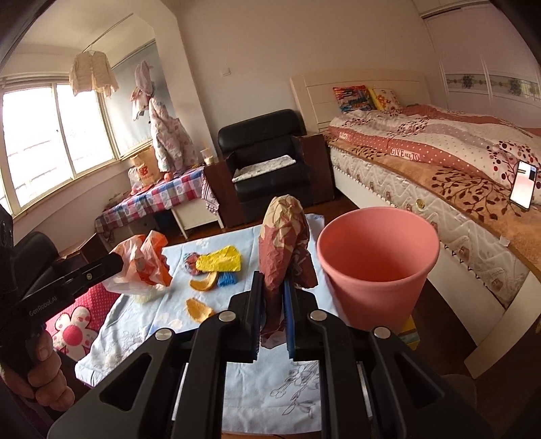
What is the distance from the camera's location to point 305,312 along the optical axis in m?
0.085

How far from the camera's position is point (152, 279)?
15.3cm

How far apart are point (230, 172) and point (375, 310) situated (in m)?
1.370

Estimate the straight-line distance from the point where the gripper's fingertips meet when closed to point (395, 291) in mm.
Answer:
213

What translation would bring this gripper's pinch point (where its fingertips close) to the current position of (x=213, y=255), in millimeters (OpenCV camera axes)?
(-119, 29, 279)

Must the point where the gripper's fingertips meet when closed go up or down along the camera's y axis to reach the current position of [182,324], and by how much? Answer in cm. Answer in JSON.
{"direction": "down", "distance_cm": 14.5}

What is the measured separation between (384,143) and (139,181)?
2070 mm

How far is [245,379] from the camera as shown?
208 mm

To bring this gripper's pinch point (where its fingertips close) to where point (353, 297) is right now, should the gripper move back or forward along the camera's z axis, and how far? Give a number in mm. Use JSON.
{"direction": "forward", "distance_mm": 159}

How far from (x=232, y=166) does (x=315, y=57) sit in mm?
1521

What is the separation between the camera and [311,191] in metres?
1.561

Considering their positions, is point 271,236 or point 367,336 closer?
point 367,336

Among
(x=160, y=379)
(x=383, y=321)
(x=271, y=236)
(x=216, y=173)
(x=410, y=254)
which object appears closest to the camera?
(x=160, y=379)

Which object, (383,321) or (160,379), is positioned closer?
(160,379)

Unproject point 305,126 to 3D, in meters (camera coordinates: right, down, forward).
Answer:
(0.336, -0.951, 1.882)

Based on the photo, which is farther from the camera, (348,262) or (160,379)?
(348,262)

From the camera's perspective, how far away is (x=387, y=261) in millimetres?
428

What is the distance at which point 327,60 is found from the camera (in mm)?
1663

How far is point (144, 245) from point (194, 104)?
2093mm

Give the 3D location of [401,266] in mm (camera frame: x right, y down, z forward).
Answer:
(298, 100, 404)

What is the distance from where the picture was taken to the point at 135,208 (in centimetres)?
154.6

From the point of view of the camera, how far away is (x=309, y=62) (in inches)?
66.07

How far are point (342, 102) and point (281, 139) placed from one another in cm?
72.6

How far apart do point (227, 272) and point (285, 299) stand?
31.4 cm

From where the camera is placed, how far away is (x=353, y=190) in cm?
124.1

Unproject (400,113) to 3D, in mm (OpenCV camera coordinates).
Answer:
(1183, -1002, 1458)

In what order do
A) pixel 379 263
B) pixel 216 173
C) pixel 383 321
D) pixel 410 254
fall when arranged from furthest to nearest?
pixel 216 173
pixel 379 263
pixel 410 254
pixel 383 321
